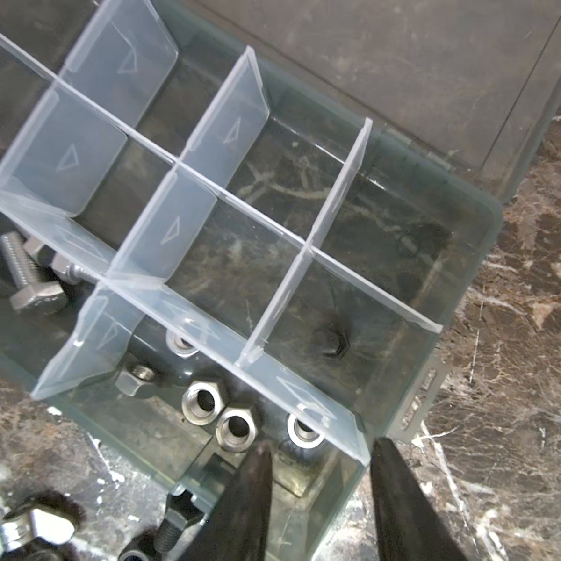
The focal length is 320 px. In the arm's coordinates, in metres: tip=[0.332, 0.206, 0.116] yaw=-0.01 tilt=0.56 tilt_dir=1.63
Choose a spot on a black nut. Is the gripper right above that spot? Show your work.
Black nut: at (329, 342)
Where the gripper would land: (326, 380)
Error right in the image ≈ 0.003 m
Error up in the image ≈ 0.022 m
Image right, in the arm's axes = (cos(yaw), sin(yaw)) = (cos(-0.01), sin(-0.01)) = (1.000, -0.010)
Image up, in the arm's axes = (-sin(yaw), cos(yaw)) = (0.010, 1.000)
Move = error right · image right + error up · image up = 0.003 · (1.000, -0.010) + 0.022 · (0.010, 1.000) = (0.003, 0.022) m
New position = tip + move = (0.332, 0.206) + (0.003, 0.022) = (0.335, 0.228) m
Length of the move = √(0.003² + 0.022²) = 0.022 m
Lined up (within 0.02 m)? 0.022 ≥ 0.02, so no
